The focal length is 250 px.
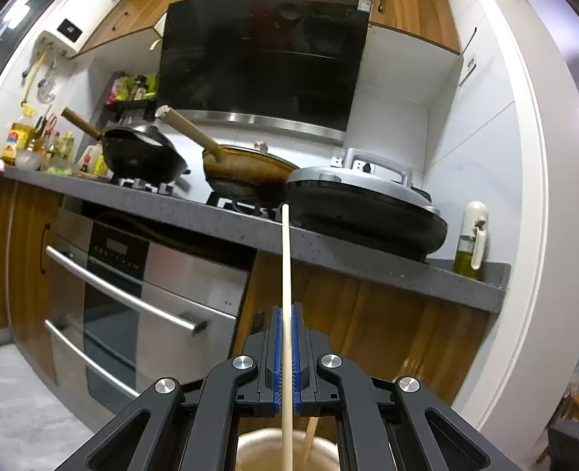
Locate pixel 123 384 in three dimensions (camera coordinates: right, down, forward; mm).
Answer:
(-346, 303, 366)

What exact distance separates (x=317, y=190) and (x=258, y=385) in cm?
29.9

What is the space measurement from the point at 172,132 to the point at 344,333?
1.147 meters

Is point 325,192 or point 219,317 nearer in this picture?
point 325,192

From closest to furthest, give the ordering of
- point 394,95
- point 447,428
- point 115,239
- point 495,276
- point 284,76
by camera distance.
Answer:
point 447,428 < point 495,276 < point 115,239 < point 284,76 < point 394,95

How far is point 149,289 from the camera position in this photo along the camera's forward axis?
0.406m

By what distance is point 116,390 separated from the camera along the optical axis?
0.409m

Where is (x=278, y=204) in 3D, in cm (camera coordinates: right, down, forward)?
(-2.9, -8.4, 67.2)

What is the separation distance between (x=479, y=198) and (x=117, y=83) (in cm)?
161.0

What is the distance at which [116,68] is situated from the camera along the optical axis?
98.4 cm

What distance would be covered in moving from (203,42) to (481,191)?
1.121 meters

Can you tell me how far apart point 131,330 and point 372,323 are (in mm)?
457

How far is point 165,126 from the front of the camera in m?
1.050

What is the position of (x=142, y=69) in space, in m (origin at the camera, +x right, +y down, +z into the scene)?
(-0.812, -0.944, 0.995)

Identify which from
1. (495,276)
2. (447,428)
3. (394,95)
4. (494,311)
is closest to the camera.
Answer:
(447,428)

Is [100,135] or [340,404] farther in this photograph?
[100,135]

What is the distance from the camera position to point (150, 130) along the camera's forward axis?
0.719 meters

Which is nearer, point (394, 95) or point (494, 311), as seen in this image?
point (494, 311)

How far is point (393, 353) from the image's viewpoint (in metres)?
0.351

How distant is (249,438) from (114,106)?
59.36 inches

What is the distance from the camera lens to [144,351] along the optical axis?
0.403 metres

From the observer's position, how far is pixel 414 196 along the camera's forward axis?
355 mm

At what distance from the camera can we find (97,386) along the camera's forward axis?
1.370 ft
